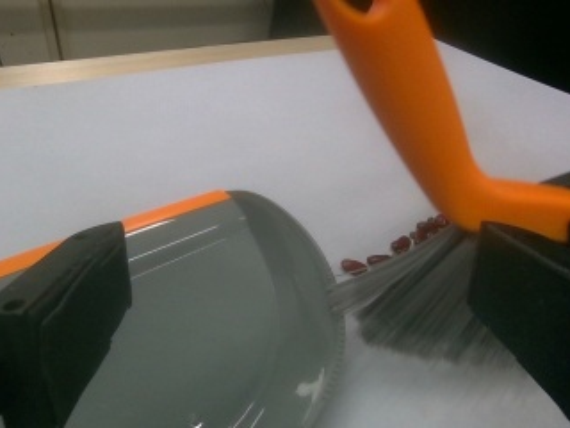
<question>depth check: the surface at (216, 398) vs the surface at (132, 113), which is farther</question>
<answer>The more distant is the surface at (132, 113).</answer>
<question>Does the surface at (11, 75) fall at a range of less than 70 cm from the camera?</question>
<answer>yes</answer>
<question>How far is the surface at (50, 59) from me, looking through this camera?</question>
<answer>That's 124.4 cm.</answer>
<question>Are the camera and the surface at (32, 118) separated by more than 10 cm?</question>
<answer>yes</answer>
